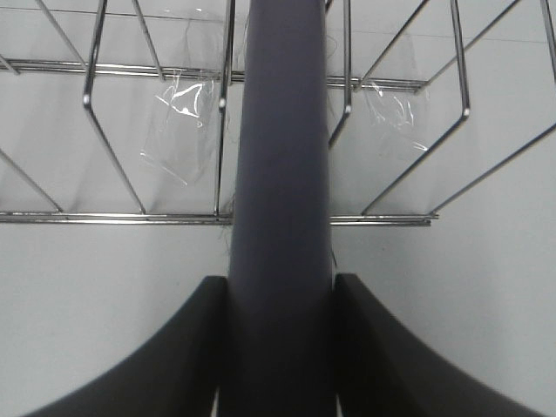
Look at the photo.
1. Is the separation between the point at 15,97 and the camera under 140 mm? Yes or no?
No.
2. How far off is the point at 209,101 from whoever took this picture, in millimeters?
248
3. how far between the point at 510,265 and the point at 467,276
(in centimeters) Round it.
3
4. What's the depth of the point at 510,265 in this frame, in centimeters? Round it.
24
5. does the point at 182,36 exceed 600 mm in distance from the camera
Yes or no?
No.
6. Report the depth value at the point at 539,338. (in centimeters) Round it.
24
